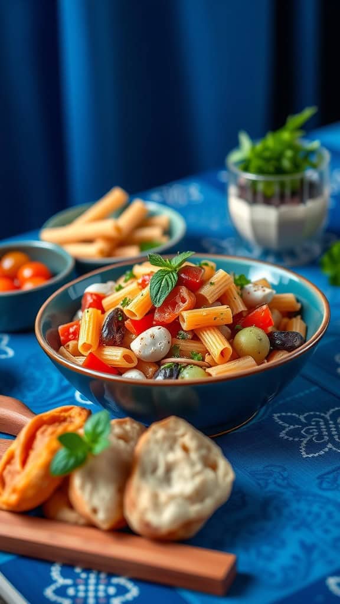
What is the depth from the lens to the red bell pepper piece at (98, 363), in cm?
89.0
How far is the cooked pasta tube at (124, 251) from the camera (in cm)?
115.1
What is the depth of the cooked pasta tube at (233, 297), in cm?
92.2
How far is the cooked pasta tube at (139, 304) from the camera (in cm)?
89.4
